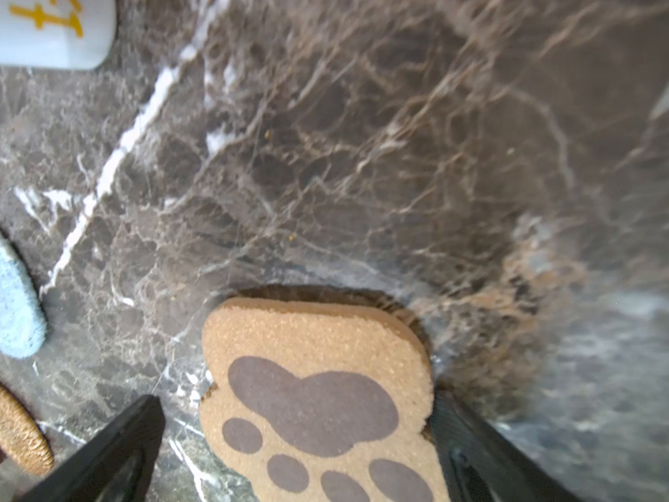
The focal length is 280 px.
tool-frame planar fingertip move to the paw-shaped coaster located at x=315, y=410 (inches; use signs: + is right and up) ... (0.3, -0.4)
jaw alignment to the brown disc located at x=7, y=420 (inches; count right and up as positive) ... (-10.3, -6.2)
